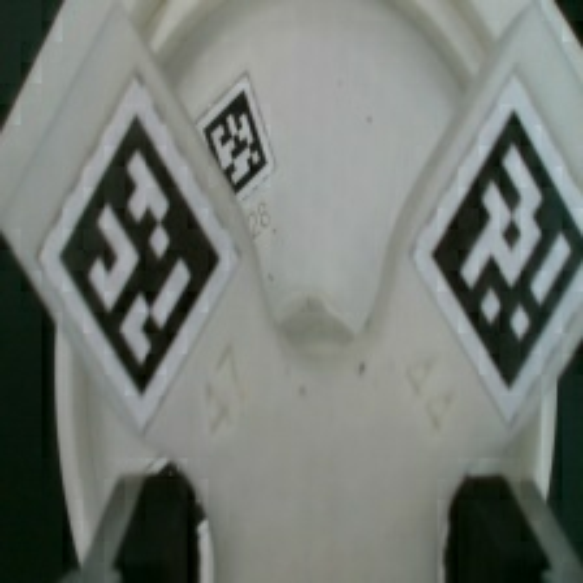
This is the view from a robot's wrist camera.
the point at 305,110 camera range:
18 centimeters.
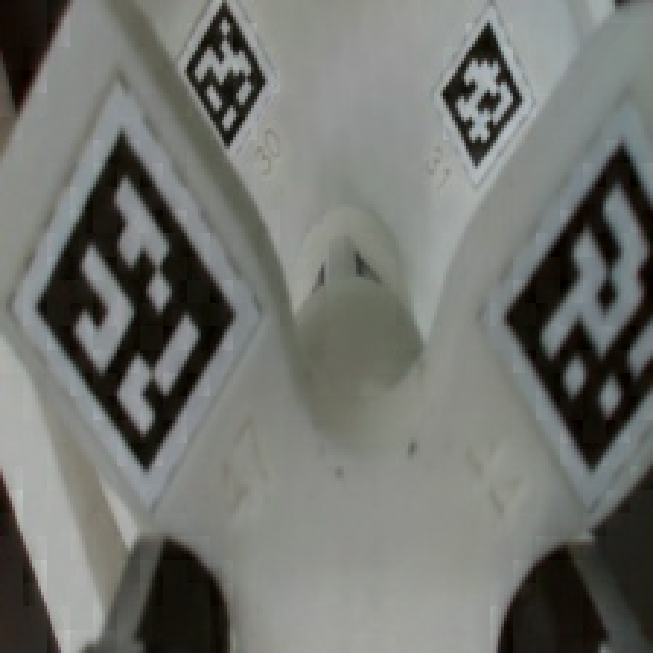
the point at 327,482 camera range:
7 centimeters.
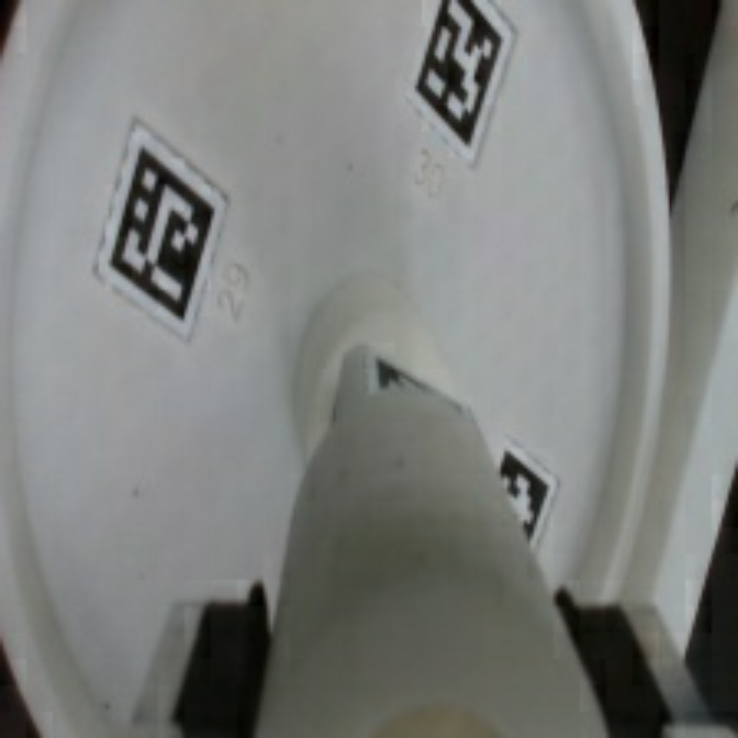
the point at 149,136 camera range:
13 centimeters.
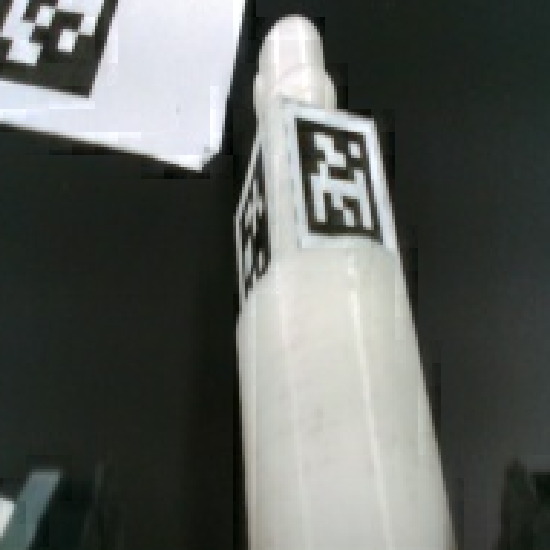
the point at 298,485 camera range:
9 centimeters.
